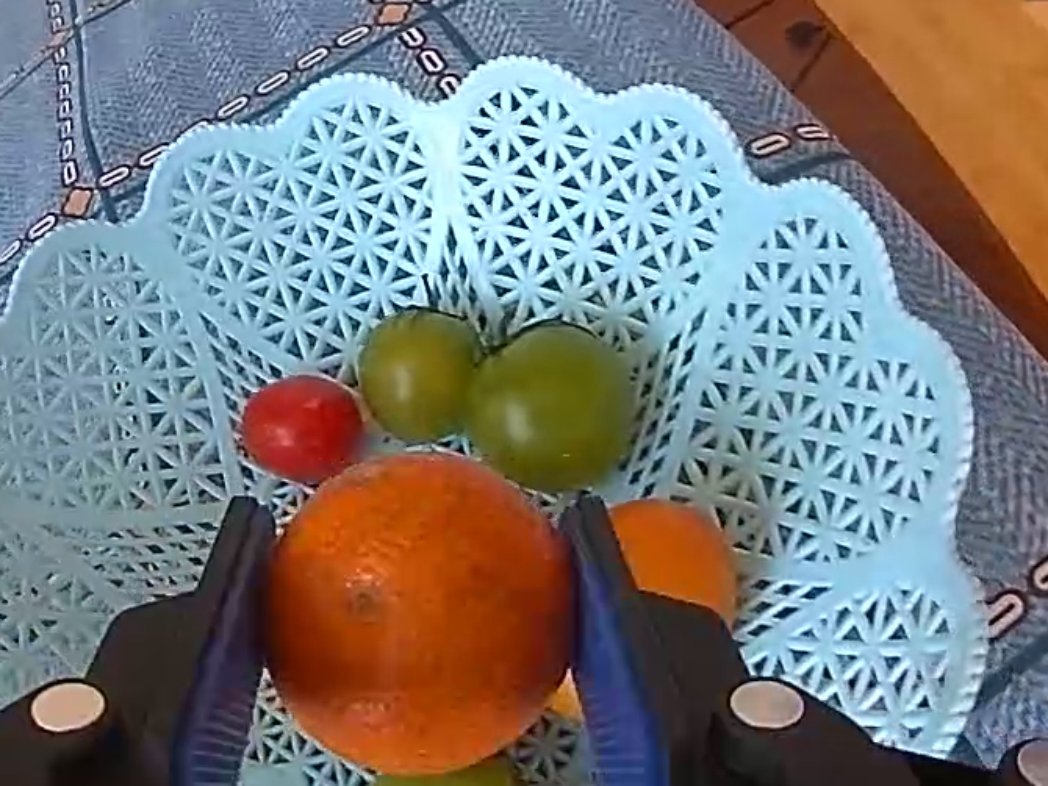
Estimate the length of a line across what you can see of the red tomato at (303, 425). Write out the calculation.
Real size ~ 2.4 cm
Edge pixels: (279, 474), (326, 380)
Size in pixels = sqrt((326 - 279)**2 + (474 - 380)**2) = 105 px
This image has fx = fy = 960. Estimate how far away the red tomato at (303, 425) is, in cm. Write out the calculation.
Distance from the camera = focal length * real size / size in pixels = 960 * 2.4 / 105 = 21.9 cm
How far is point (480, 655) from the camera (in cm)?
9.9
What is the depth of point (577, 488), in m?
0.191
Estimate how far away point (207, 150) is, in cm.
22.9
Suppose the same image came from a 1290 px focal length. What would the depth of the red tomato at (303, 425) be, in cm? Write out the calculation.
Distance from the camera = focal length * real size / size in pixels = 1290 * 2.4 / 105 = 29.5 cm
